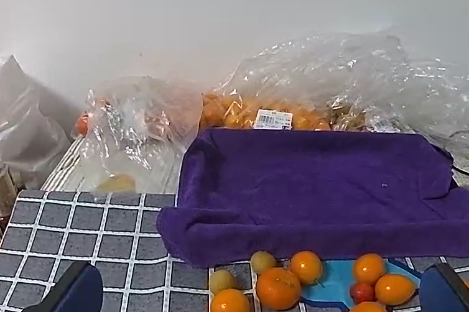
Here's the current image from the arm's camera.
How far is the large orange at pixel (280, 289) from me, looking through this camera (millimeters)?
Looks like 322 millimeters.
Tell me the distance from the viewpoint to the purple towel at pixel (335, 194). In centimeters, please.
About 47.2 centimeters.
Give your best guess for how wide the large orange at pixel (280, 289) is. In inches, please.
I'd estimate 1.6 inches.
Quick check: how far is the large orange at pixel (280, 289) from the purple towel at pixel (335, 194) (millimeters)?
Best guess: 182 millimeters.
